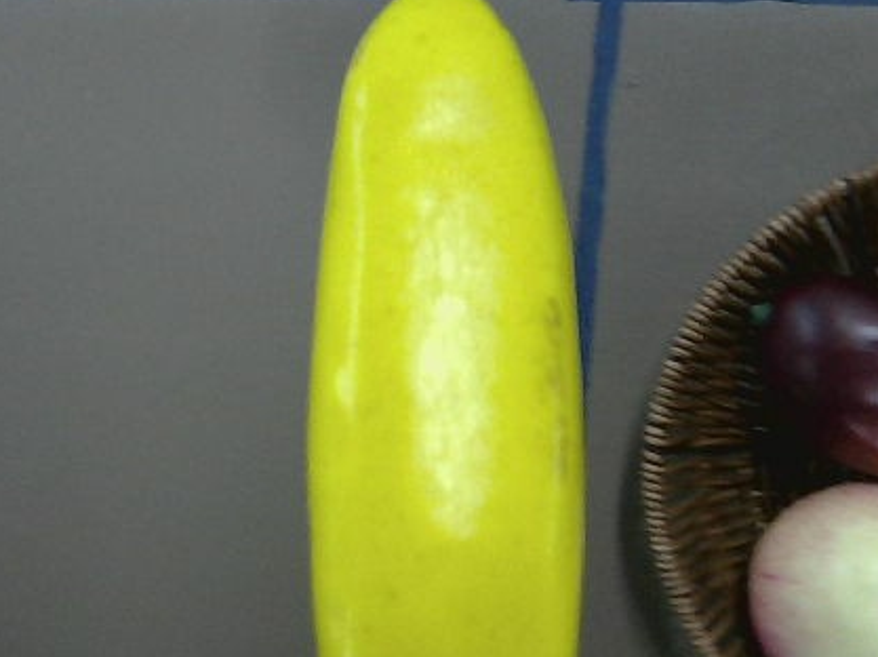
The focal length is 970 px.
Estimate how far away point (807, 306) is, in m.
0.319
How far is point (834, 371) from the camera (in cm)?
31.1
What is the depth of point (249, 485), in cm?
42.9
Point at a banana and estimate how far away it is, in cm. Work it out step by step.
Pixel: (445, 428)
Edge pixels: (312, 377), (580, 377)
Size in the image = 580 - 312 = 268 px
Physical size ~ 3.7 cm
Depth = focal length * physical size / size in the image = 970 * 3.7 / 268 = 13.4 cm
